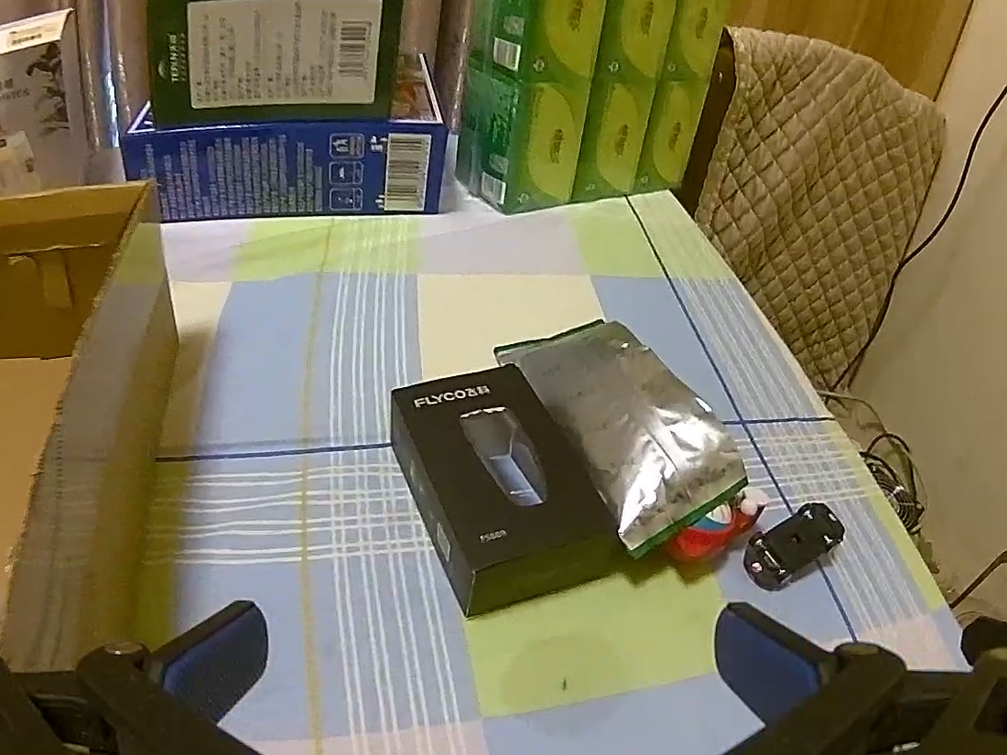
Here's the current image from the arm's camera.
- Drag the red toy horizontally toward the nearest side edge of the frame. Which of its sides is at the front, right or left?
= right
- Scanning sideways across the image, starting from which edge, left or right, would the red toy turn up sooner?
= right
